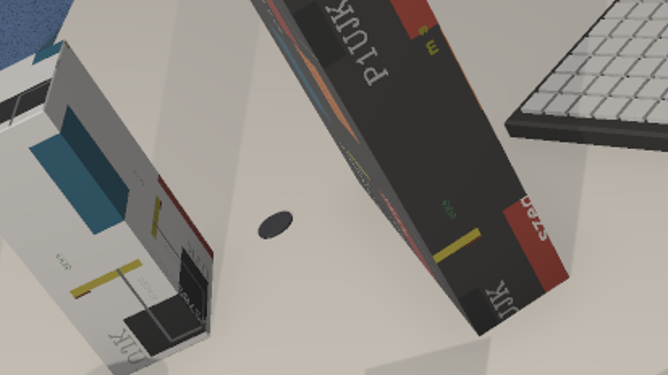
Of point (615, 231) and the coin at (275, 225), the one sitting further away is the coin at (275, 225).
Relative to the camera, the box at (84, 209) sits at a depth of 74.2cm.
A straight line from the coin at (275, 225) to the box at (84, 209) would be 15.0cm long.
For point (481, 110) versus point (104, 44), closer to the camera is point (481, 110).
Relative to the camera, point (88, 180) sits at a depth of 73.3cm.
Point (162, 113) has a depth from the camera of 109.2cm.
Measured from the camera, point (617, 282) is 64.9cm away.
